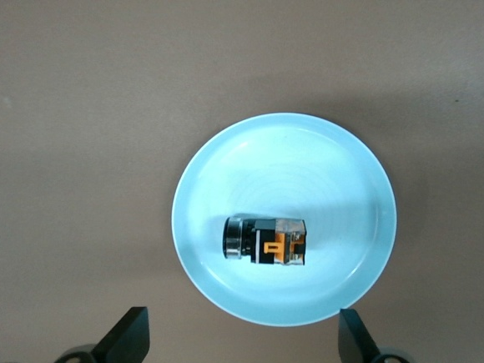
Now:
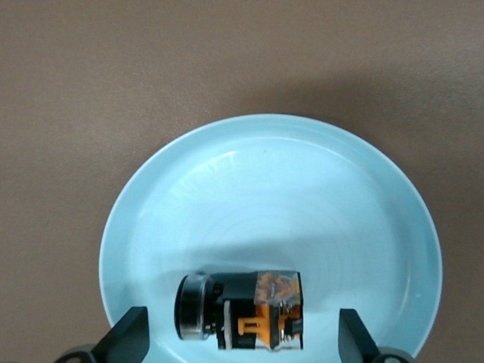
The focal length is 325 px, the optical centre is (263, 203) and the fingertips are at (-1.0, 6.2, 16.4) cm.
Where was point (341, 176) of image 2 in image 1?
[335, 156]
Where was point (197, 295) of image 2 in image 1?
[237, 229]
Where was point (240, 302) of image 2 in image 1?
[266, 232]
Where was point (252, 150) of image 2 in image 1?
[277, 136]
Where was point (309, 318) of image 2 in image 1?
[308, 252]
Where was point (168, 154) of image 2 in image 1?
[224, 136]
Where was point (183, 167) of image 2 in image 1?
[230, 145]
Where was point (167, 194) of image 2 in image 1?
[218, 162]
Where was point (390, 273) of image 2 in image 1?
[363, 224]
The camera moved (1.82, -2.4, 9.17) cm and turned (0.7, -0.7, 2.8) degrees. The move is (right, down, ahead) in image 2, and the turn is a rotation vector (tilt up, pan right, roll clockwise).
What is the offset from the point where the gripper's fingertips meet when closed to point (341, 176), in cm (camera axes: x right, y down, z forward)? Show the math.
Match in image 1: (335, 156)
Lens distortion: small
Corrected for the turn = (335, 156) rotated by (-0.7, 0.7, -2.8) degrees = (337, 156)
Disparity in y = 156 - 176 = -20 px
Pixels from centre = 156 - 203 = -47 px
Depth = (focal length × move down - pixels from centre × move ahead) / disparity = (325 × (-2.4) - (-47) × 9.17) / (-20) = (-780 - (-430.99)) / (-20) = -349.01 / (-20) = 17.5 cm
Right of the camera = (x - centre x) × depth / focal length = (341 - 263) × 17.5 / 325 = 4.2 cm
Down from the camera = (y - centre y) × depth / focal length = (176 - 203) × 17.5 / 325 = -1.5 cm
Offset = (right, down, depth) - fingertips = (4.2, -1.5, 17.5) - (-1.0, 6.2, 16.4) = (5.2, -7.7, 1.1) cm
Between the fingers? no
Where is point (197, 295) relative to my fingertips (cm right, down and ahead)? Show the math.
Match in image 1: (237, 229)
Lens distortion: small
Corrected for the turn = (237, 229) rotated by (-0.7, 0.7, -2.8) degrees = (242, 234)
Disparity in y = 234 - 295 = -61 px
Pixels from centre = 234 - 203 = 31 px
Depth = (focal length × move down - pixels from centre × move ahead) / disparity = (325 × (-2.4) - 31 × 9.17) / (-61) = (-780 - 284.27) / (-61) = -1064.27 / (-61) = 17.4 cm
Right of the camera = (x - centre x) × depth / focal length = (197 - 263) × 17.4 / 325 = -3.5 cm
Down from the camera = (y - centre y) × depth / focal length = (295 - 203) × 17.4 / 325 = 4.9 cm
Offset = (right, down, depth) - fingertips = (-3.5, 4.9, 17.4) - (-1.0, 6.2, 16.4) = (-2.5, -1.3, 1.0) cm
Between the fingers? maybe
